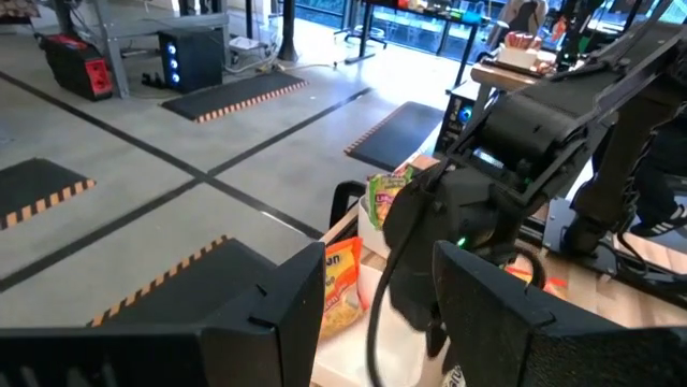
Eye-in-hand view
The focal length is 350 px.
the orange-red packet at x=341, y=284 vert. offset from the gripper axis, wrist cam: 20.4 cm down.
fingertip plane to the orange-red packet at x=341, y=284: 29.0 cm.
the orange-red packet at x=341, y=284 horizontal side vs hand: Left.
